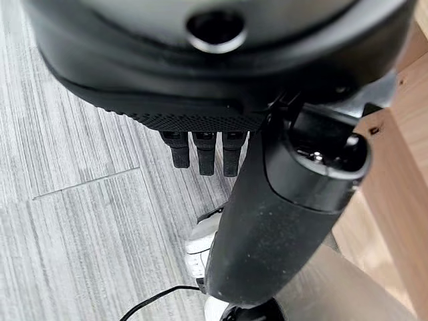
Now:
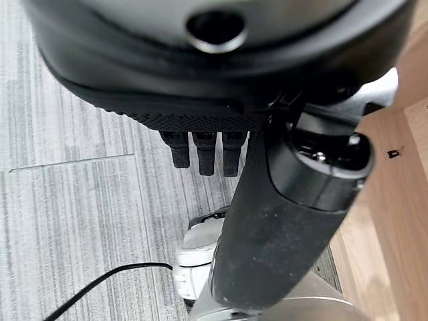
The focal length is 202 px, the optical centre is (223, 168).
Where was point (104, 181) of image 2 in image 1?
[117, 195]
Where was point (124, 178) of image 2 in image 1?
[134, 190]
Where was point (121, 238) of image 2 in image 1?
[140, 243]
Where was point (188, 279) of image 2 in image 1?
[199, 261]
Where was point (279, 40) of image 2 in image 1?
on the gripper
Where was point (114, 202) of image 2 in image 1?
[128, 212]
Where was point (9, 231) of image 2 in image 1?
[41, 252]
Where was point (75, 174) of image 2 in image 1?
[91, 193]
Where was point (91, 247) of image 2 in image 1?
[115, 255]
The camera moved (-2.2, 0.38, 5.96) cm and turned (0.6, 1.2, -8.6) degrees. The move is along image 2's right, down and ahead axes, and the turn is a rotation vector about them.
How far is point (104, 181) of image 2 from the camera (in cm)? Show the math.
Same point in image 1: (117, 195)
Lens distortion: small
Without the rotation = (117, 195) rotated by (-0.6, -1.2, 8.6) degrees = (108, 181)
Shift in x = 108 − 104 = 4 px, too small to triangulate
Estimated depth ≈ 57.8 cm
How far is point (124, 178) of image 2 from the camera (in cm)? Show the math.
Same point in image 1: (134, 190)
Lens distortion: small
Without the rotation = (134, 190) rotated by (-0.6, -1.2, 8.6) degrees = (126, 178)
Shift in x = 126 − 124 = 2 px, too small to triangulate
Estimated depth ≈ 58.8 cm
